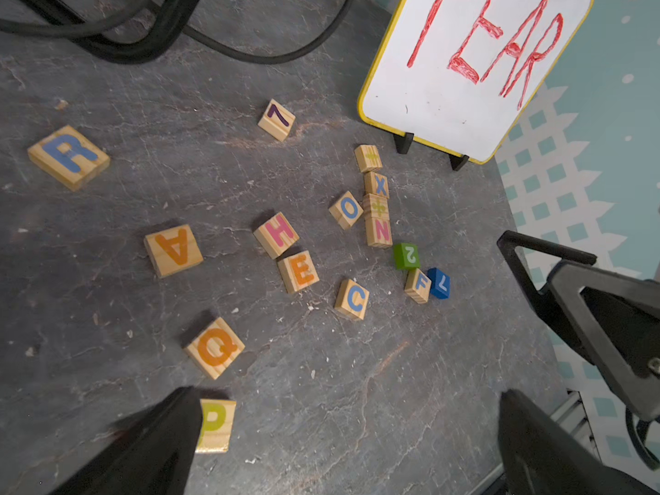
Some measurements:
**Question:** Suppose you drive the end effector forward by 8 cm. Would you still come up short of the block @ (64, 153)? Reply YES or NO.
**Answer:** YES.

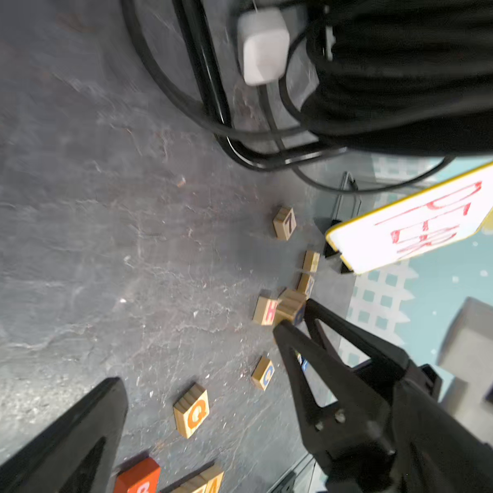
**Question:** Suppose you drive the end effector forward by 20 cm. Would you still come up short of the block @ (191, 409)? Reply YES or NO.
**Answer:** NO.

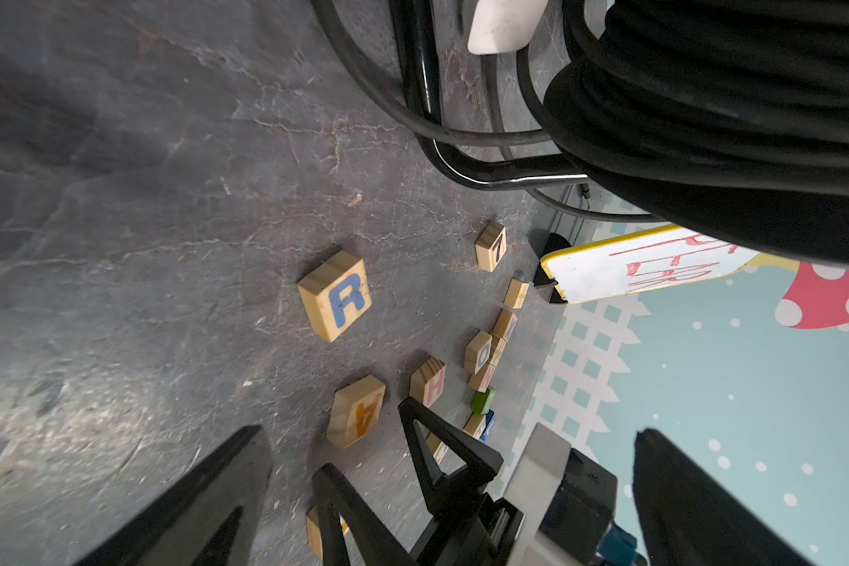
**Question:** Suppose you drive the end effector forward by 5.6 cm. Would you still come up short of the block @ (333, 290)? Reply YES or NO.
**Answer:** YES.

